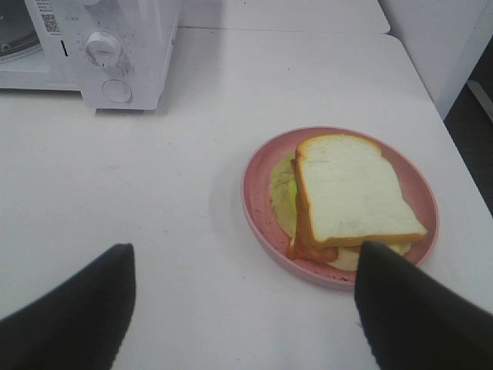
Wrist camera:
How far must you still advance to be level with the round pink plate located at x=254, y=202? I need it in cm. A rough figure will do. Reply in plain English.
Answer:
Estimated 28 centimetres.
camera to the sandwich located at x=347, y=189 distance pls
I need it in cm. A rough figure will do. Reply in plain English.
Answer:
Roughly 39 centimetres from the viewpoint.
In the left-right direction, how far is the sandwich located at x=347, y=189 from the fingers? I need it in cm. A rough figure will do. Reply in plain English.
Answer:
Probably 11 centimetres to the right.
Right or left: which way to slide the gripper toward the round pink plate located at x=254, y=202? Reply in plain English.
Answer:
The answer is right.
